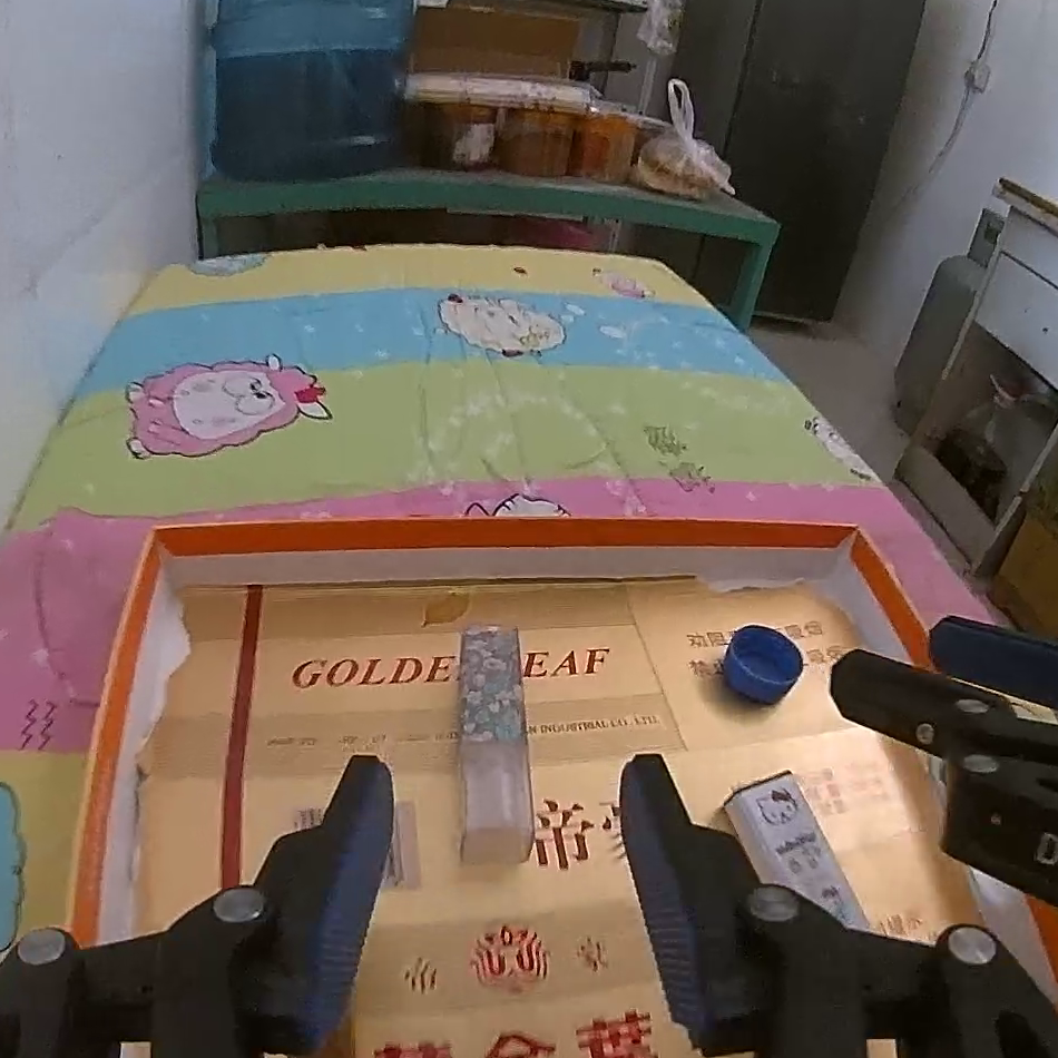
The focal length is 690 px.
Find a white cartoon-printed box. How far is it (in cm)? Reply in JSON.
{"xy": [795, 849], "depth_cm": 19.1}
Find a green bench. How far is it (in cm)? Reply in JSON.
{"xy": [483, 203], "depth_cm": 77.3}
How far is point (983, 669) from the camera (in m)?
0.168
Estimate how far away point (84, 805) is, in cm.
15.3
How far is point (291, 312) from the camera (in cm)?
44.4
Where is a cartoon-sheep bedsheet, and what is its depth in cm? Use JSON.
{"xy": [407, 398], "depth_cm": 37.1}
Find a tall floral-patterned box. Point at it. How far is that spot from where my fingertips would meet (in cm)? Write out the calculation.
Where the fingertips would meet: pixel (509, 773), depth ≈ 13.1 cm
Tall floral-patterned box: pixel (493, 741), depth ≈ 19.6 cm
Forward = object depth - fingertip depth = 19.6 - 13.1 = 6.5 cm
Right of the fingertips ≈ -0.5 cm
Down from the fingertips ≈ 0.8 cm
Total distance = √(forward² + right² + down²) = √(6.5² + (-0.5)² + 0.8²) = 6.6 cm
